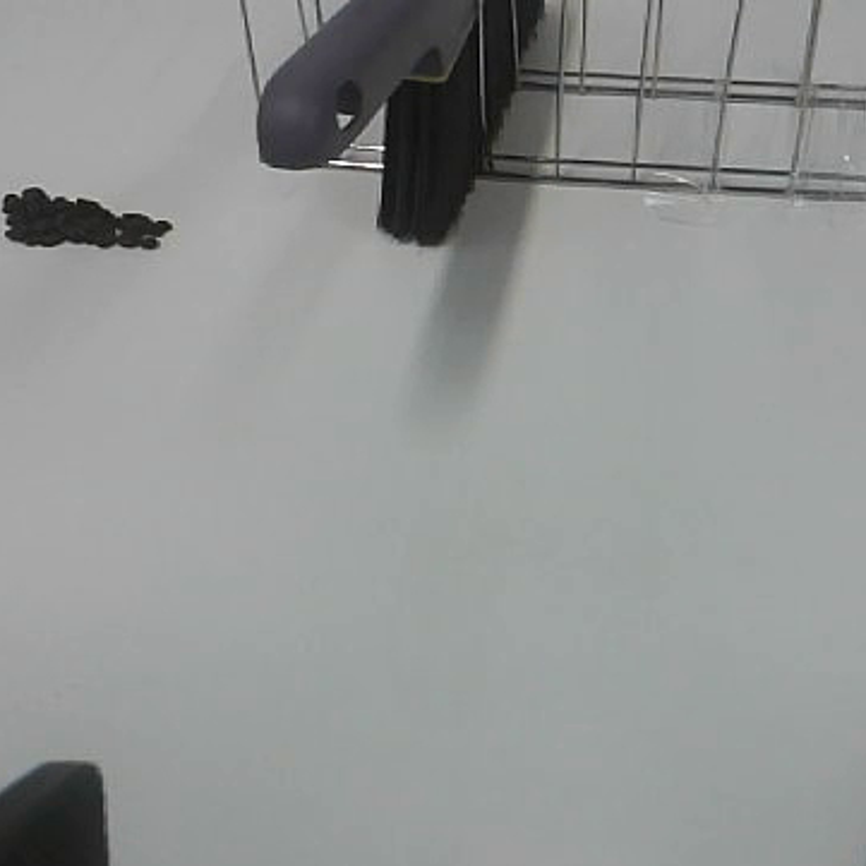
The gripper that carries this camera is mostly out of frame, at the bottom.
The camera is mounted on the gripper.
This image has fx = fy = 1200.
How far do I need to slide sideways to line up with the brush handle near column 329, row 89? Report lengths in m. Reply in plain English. The left-right offset of the brush handle near column 329, row 89 with respect to the end effector is 0.044 metres left.
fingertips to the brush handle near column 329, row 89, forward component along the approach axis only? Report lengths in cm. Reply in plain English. In the gripper's forward direction, the gap from the tips to the brush handle near column 329, row 89 measures 30.9 centimetres.
